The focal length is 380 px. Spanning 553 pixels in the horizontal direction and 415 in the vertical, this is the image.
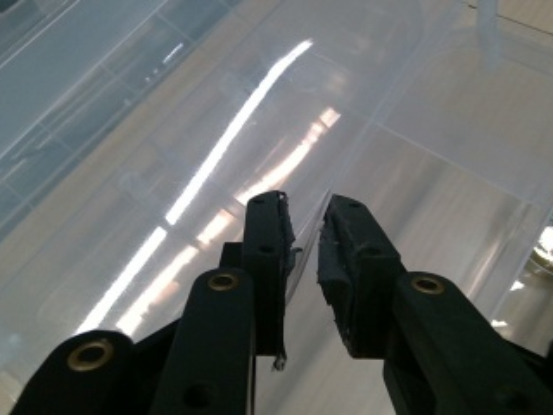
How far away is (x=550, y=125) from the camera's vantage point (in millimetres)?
321

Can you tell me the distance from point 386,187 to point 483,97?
0.422 ft

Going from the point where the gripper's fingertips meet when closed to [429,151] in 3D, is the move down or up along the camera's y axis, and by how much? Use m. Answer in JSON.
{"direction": "up", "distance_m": 0.056}

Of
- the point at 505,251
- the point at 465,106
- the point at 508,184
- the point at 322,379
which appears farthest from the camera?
the point at 465,106

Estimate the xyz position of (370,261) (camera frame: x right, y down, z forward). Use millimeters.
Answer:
(19, 11, 76)

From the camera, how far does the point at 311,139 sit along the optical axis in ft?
1.085

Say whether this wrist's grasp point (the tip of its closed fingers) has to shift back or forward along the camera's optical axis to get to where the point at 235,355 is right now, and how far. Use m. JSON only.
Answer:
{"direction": "back", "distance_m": 0.060}

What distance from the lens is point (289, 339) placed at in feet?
0.904

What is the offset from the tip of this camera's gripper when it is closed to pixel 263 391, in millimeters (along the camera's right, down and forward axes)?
(-18, 122, 149)

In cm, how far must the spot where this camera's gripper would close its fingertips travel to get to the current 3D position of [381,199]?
21.2

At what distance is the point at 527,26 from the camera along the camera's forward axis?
0.366 metres

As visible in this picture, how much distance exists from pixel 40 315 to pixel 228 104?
23.4 cm

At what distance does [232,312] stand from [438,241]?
26.4 centimetres

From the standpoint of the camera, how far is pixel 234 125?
33.7cm

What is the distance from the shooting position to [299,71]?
354 mm

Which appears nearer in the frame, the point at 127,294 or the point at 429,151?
the point at 127,294

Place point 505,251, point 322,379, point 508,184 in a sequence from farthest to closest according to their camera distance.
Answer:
point 508,184, point 505,251, point 322,379

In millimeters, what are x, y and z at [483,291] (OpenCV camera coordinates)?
(151, 61, 273)

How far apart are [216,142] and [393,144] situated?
15.5 centimetres

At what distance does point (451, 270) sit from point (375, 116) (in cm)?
14.7

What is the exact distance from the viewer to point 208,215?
1.008 feet

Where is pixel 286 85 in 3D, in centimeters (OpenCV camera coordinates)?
(0.9, -11.4, 35.0)

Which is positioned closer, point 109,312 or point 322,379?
point 322,379

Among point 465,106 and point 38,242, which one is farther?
point 465,106

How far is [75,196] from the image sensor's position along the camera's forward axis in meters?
0.317

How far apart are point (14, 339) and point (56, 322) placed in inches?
1.31

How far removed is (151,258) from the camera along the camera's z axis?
297 millimetres
